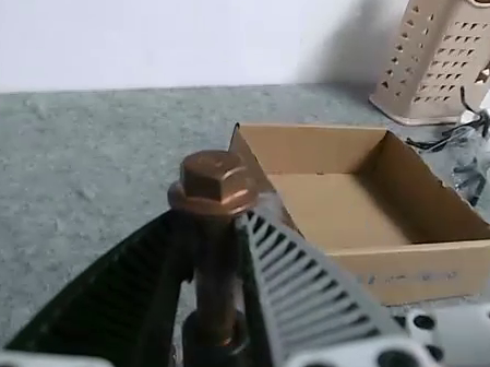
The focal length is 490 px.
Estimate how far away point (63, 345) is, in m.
0.081
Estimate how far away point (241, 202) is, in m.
0.115
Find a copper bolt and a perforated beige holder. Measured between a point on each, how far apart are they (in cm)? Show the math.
Copper bolt: pixel (212, 186), depth ≈ 11.1 cm
Perforated beige holder: pixel (463, 38), depth ≈ 55.9 cm
Gap across the image ≈ 29.6 cm
Depth gap = 55.9 − 11.1 = 44.8 cm
Straight-line distance = √(gap across the image² + depth gap²) = √(29.6² + 44.8²) = 53.7 cm
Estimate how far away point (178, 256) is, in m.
0.108
